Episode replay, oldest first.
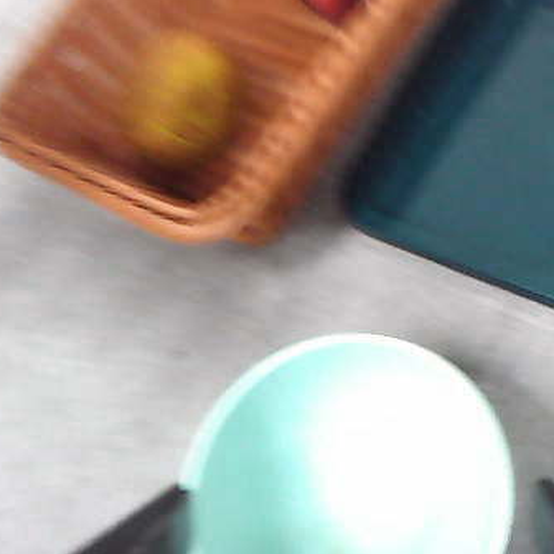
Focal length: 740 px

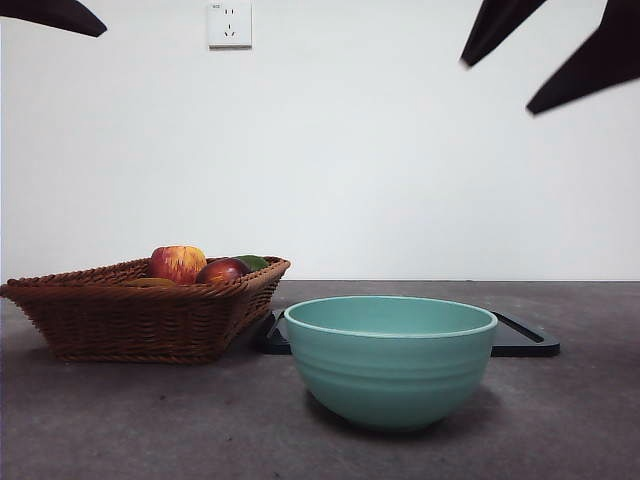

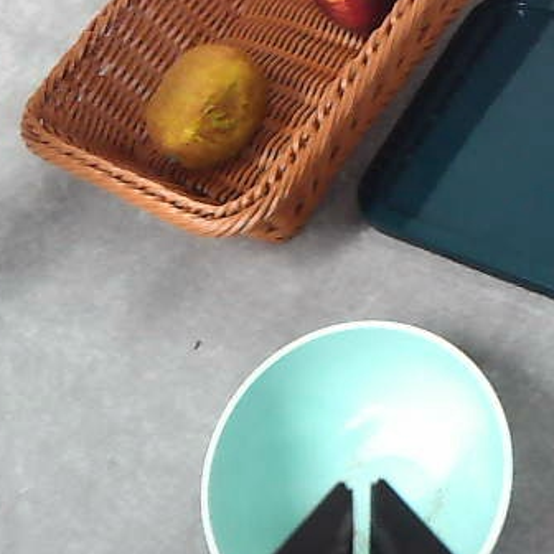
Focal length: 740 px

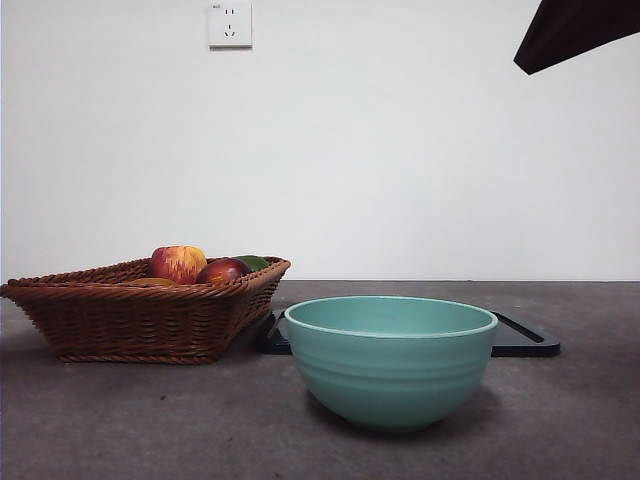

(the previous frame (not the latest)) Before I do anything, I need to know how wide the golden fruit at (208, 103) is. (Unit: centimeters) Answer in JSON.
{"result_cm": 5.6}
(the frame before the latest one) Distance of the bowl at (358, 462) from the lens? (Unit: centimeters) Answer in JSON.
{"result_cm": 32.9}
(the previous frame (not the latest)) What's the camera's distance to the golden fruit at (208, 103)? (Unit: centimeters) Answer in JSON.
{"result_cm": 38.9}
